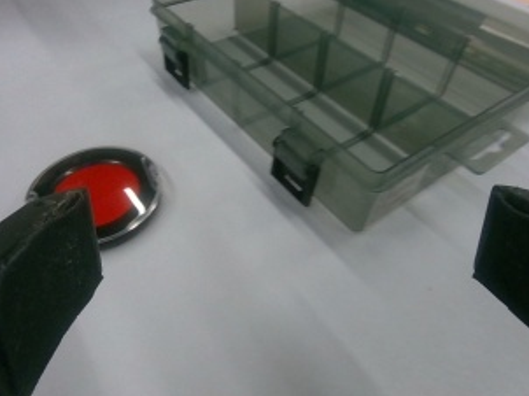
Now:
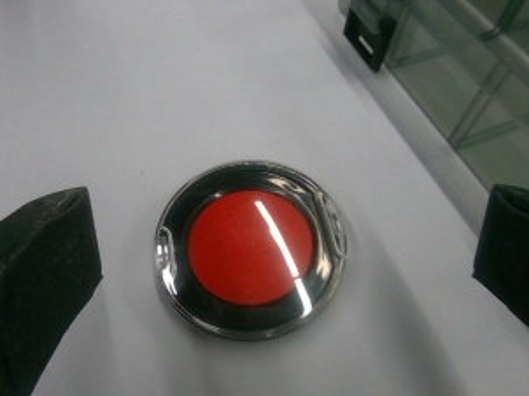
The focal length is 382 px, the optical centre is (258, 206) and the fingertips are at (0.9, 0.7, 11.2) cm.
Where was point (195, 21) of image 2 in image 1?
[58, 74]
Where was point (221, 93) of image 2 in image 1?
[79, 115]
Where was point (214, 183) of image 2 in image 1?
[70, 163]
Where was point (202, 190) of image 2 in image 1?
[61, 168]
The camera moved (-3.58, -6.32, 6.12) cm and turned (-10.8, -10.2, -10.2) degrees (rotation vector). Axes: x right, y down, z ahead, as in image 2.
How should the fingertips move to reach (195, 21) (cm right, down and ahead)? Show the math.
Match in image 1: (58, 74)
Lens distortion: small
With the camera's turn undone = (58, 74) rotated by (10.8, 10.2, 10.2) degrees = (156, -29)
Parallax in y = -29 − 21 = -50 px
Pixels from centre = -29 − 206 = -235 px
Depth = (focal length × move down − pixels from centre × move ahead) / parallax = (382 × (-6.32) − (-235) × 6.12) / (-50) = (-2414.24 − (-1438.2)) / (-50) = -976.04 / (-50) = 19.5 cm
Right of the camera = (x − centre x) × depth / focal length = (195 − 258) × 19.5 / 382 = -3.2 cm
Down from the camera = (y − centre y) × depth / focal length = (21 − 206) × 19.5 / 382 = -9.4 cm
Offset = (right, down, depth) − fingertips = (-3.2, -9.4, 19.5) − (0.9, 0.7, 11.2) = (-4.1, -10.1, 8.3) cm
If I closed now, would that point be between the fingertips? no
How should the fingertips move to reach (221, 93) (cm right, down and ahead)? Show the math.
Match in image 1: (79, 115)
Lens distortion: small
With the camera's turn undone = (79, 115) rotated by (10.8, 10.2, 10.2) degrees = (172, 18)
Parallax in y = 18 − 93 = -75 px
Pixels from centre = 18 − 206 = -188 px
Depth = (focal length × move down − pixels from centre × move ahead) / parallax = (382 × (-6.32) − (-188) × 6.12) / (-75) = (-2414.24 − (-1150.56)) / (-75) = -1263.68 / (-75) = 16.8 cm
Right of the camera = (x − centre x) × depth / focal length = (221 − 258) × 16.8 / 382 = -1.6 cm
Down from the camera = (y − centre y) × depth / focal length = (93 − 206) × 16.8 / 382 = -5.0 cm
Offset = (right, down, depth) − fingertips = (-1.6, -5.0, 16.8) − (0.9, 0.7, 11.2) = (-2.5, -5.7, 5.6) cm
If I closed now, would that point be between the fingertips? no
